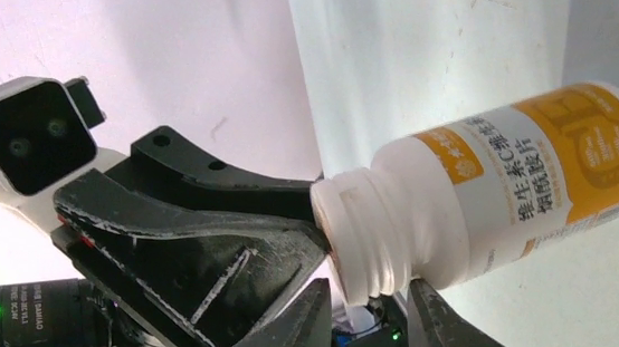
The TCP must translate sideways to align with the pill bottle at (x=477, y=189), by three centimetres to the right.
